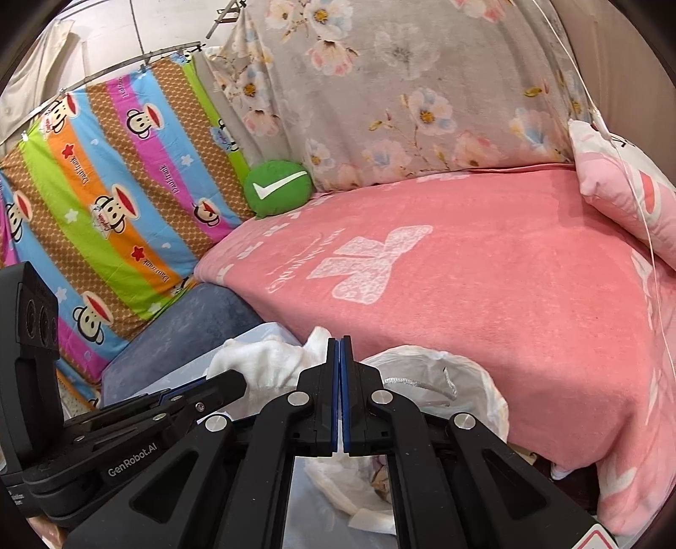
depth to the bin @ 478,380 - 11 in
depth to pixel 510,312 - 12 in
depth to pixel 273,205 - 48 in
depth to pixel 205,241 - 44 in
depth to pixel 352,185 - 45 in
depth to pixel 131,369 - 26 in
